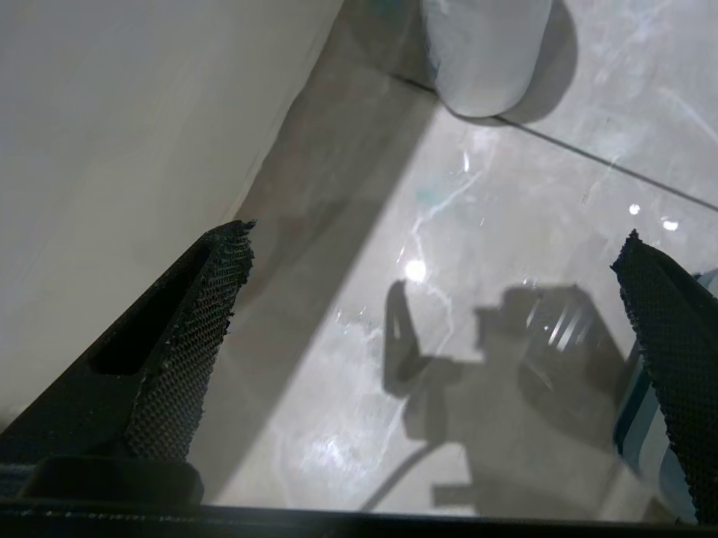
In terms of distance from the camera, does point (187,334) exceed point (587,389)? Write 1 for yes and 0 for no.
0

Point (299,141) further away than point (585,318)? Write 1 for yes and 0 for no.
1

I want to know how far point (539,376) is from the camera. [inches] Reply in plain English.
About 9.8 inches from the camera.

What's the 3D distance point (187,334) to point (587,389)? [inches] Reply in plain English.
Straight line: 8.8 inches.

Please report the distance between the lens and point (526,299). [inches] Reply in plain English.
I'd estimate 10.0 inches.

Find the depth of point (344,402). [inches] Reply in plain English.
It's roughly 10.8 inches from the lens.

